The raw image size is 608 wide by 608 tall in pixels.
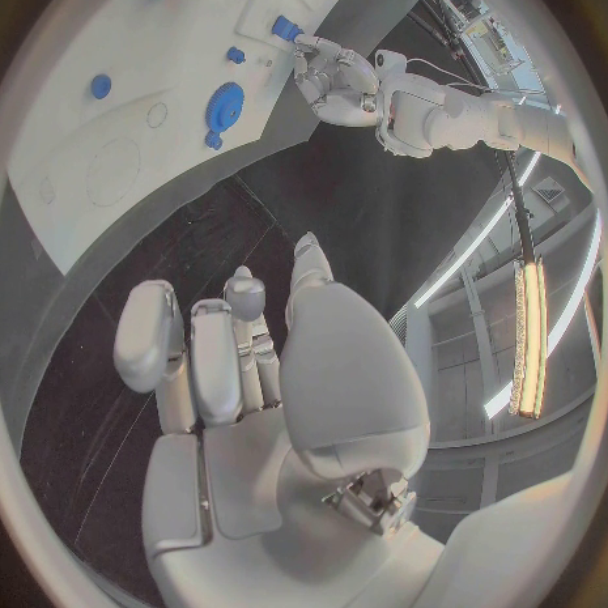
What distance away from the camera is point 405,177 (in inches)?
31.43

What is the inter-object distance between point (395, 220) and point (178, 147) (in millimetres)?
1062

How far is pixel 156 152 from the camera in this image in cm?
12.9

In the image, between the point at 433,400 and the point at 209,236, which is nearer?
the point at 209,236

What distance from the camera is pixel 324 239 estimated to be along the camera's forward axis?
0.993m

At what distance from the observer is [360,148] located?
751mm

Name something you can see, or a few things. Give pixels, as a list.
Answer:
- gear [226, 106]
- board [105, 132]

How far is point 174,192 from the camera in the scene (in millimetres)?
213

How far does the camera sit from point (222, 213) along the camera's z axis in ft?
2.521

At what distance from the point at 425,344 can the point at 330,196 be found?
2192 millimetres

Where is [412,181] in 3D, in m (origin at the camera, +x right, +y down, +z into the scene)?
(0.622, -0.553, 0.804)

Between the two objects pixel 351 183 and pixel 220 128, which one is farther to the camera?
pixel 351 183

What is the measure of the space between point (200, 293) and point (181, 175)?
584 mm

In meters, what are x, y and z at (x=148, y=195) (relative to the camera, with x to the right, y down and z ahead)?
(-0.208, -0.118, 0.163)

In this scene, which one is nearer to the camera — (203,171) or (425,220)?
(203,171)

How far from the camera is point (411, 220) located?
91.1cm

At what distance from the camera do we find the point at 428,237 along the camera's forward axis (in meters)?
0.948

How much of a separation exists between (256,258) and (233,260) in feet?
0.383
